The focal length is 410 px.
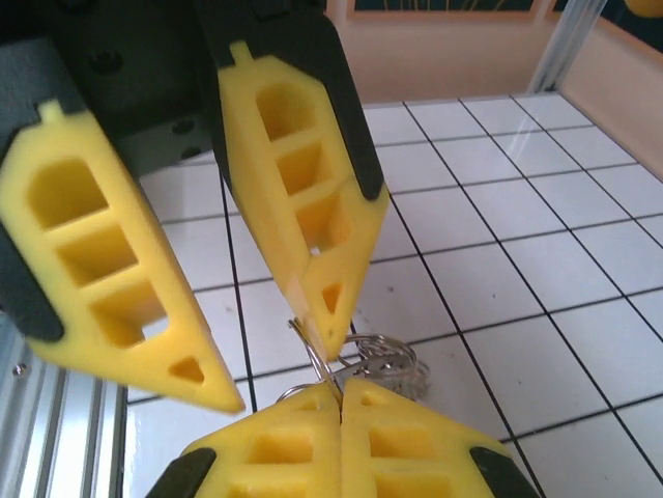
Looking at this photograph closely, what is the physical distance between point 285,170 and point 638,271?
20.56 inches

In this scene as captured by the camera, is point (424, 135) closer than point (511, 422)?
No

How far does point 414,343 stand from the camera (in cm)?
38.1

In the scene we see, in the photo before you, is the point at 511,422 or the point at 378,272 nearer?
the point at 511,422

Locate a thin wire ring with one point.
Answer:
(321,363)

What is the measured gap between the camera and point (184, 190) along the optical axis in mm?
490

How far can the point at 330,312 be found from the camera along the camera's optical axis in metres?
0.085

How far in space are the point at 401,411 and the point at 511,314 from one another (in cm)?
37.7

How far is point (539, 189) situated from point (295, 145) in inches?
21.56

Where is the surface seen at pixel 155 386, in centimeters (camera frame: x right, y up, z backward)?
(-3.1, -2.4, -7.3)

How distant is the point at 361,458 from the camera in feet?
0.200

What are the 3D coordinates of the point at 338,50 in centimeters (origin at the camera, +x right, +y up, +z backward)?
(0.1, 4.1, -8.3)

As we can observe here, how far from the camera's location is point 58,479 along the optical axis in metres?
0.288

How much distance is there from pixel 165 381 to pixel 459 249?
1.404 feet

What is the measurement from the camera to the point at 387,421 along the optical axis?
71mm

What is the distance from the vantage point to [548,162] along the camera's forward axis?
0.586 m

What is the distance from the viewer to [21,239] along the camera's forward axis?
6.5cm

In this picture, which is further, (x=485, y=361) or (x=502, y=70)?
(x=502, y=70)
